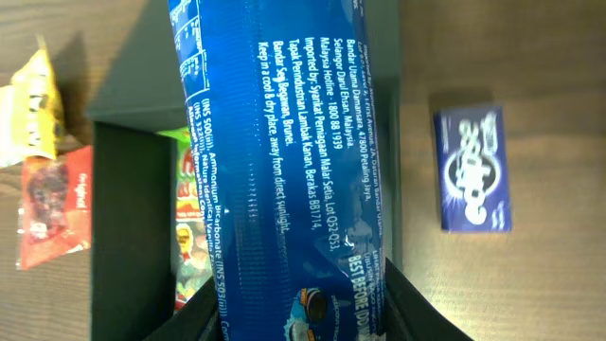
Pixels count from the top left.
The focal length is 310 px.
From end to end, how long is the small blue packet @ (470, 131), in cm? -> about 7.5cm
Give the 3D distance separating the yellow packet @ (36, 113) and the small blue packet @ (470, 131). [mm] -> about 362mm
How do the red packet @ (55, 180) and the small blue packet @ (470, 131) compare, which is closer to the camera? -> the small blue packet
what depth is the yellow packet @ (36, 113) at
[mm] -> about 281mm
